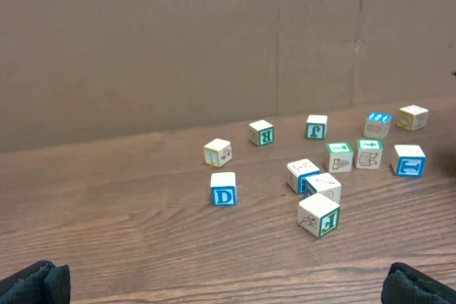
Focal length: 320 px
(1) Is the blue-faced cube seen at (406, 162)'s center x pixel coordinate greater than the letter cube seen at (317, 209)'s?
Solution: Yes
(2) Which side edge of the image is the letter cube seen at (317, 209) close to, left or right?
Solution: Right
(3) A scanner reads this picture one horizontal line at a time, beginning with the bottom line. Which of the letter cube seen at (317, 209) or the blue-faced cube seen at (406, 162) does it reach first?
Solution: The letter cube
